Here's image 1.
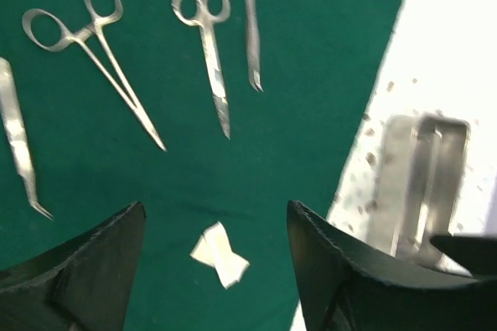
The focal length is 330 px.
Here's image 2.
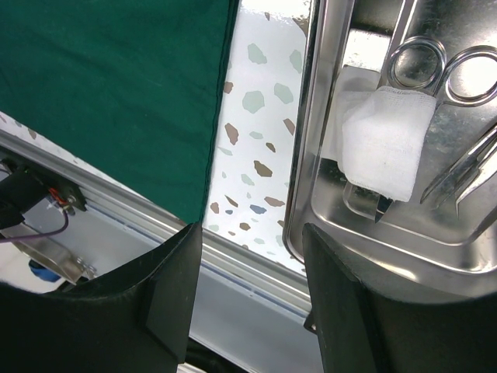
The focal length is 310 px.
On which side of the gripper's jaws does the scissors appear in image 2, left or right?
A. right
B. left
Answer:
A
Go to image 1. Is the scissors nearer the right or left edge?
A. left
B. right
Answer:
A
